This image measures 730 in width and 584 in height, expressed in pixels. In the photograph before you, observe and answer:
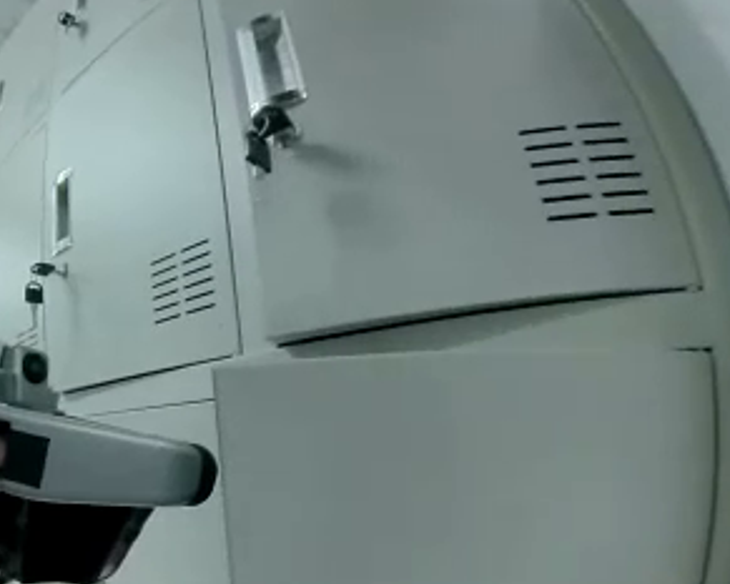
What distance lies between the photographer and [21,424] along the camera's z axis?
87mm

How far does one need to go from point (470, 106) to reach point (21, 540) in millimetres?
351

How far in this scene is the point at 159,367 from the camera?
0.284 meters

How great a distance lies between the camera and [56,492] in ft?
0.275

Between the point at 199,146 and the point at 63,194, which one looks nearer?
the point at 199,146

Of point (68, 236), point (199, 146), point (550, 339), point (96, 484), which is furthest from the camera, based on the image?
point (68, 236)

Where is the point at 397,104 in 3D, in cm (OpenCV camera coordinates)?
(2.6, -12.3, 26.6)

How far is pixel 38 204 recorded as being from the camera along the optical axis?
0.405 m

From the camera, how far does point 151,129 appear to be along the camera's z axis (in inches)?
13.73

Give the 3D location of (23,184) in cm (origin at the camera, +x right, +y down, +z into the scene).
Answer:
(-47.1, -20.5, 43.4)

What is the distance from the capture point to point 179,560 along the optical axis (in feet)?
0.788

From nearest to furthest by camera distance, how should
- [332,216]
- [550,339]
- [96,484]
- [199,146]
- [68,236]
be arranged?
[96,484], [550,339], [332,216], [199,146], [68,236]

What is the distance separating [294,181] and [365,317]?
104 millimetres

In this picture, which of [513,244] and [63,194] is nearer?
[513,244]

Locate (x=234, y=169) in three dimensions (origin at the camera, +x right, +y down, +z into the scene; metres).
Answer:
(-0.097, -0.103, 0.304)

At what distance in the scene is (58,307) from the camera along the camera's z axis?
348 millimetres

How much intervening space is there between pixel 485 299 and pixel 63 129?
53.6 centimetres

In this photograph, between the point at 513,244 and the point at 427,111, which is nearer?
the point at 513,244

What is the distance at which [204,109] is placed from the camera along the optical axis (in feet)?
1.081

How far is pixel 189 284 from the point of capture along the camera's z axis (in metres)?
0.294

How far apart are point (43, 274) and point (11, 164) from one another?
32.0 centimetres

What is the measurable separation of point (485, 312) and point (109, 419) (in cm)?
33.1

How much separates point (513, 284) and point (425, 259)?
0.162ft
